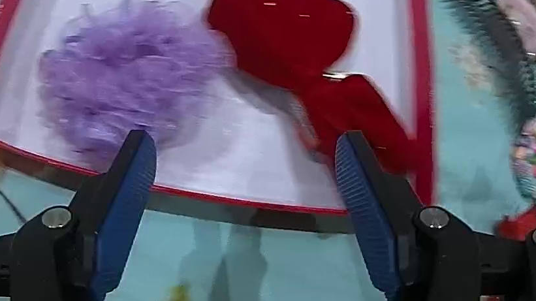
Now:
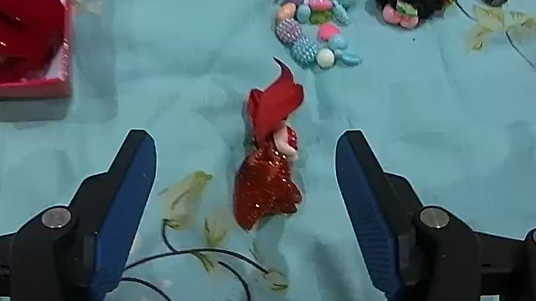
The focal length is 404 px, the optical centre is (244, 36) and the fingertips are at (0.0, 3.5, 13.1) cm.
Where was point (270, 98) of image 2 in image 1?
[523, 226]
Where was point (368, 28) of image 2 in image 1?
out of view
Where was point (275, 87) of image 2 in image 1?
[519, 216]
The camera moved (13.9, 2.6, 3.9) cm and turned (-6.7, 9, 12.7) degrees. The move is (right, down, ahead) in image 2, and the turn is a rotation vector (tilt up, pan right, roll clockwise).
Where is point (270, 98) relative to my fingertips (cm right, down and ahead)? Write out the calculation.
Same point in image 1: (523, 226)
Lens distortion: too large to triangulate
Estimated depth ≈ 16.9 cm
Right of the camera = (x − centre x) × depth / focal length = (270 − 244) × 16.9 / 404 = 1.1 cm
Down from the camera = (y − centre y) × depth / focal length = (98 − 36) × 16.9 / 404 = 2.6 cm
Offset = (right, down, depth) − fingertips = (1.1, 2.6, 16.9) − (0.0, 3.5, 13.1) = (1.1, -0.9, 3.8) cm
Between the fingers? no
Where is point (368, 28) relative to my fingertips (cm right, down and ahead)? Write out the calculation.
Same point in image 1: out of view, so can't triangulate
Estimated depth ≈ 21.6 cm
Right of the camera ≈ 6.8 cm
Down from the camera ≈ -0.4 cm
Offset = (right, down, depth) − fingertips = (6.8, -0.4, 21.6) − (0.0, 3.5, 13.1) = (6.8, -3.9, 8.5) cm
Between the fingers? no
